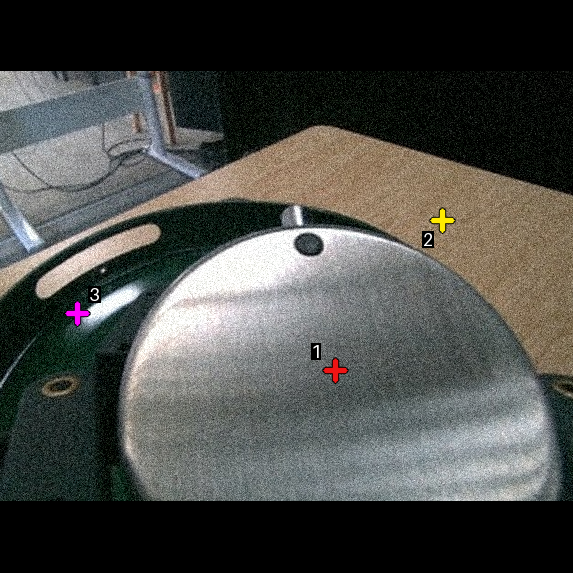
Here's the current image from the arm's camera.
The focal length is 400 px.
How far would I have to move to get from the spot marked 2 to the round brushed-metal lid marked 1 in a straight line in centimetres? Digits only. 36.9
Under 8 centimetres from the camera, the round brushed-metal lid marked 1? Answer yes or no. Yes
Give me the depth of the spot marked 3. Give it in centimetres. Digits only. 29.4
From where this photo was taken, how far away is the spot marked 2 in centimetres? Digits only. 39.8
